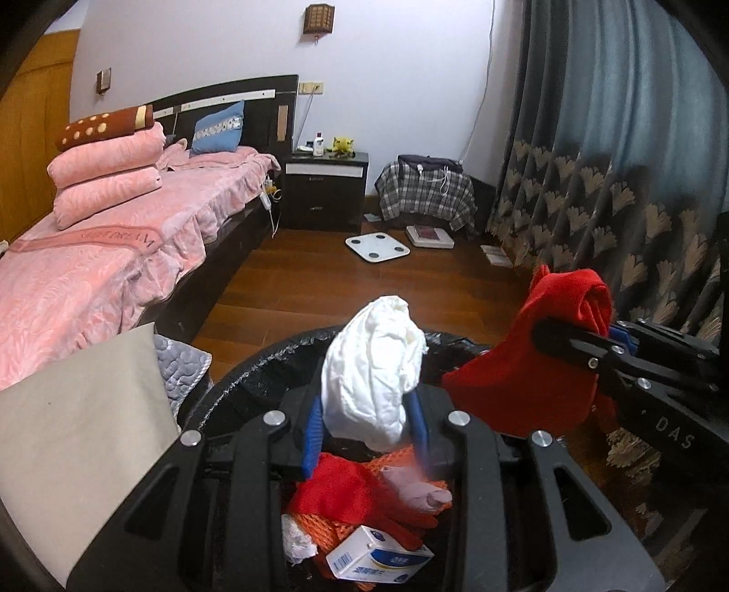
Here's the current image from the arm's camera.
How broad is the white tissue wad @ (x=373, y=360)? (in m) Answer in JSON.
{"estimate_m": 0.03}

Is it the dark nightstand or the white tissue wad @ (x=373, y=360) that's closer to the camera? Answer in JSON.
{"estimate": "white tissue wad"}

